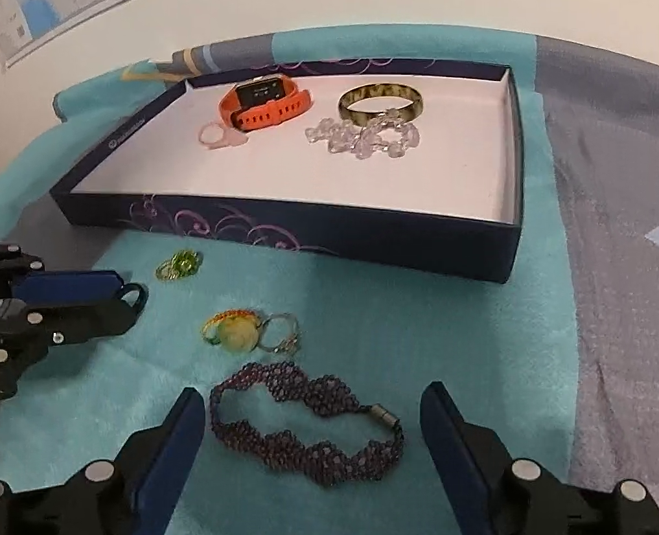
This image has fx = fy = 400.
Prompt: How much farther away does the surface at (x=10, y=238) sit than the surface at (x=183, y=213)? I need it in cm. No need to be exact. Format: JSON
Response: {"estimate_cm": 7}

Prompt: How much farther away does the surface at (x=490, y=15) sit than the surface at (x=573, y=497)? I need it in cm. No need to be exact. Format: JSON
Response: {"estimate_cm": 22}

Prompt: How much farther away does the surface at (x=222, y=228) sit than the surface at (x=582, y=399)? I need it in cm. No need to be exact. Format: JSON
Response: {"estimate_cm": 8}

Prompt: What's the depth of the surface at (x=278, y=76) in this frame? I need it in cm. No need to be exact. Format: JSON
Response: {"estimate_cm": 30}

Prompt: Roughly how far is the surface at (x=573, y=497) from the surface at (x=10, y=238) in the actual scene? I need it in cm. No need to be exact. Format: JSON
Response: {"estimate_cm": 40}

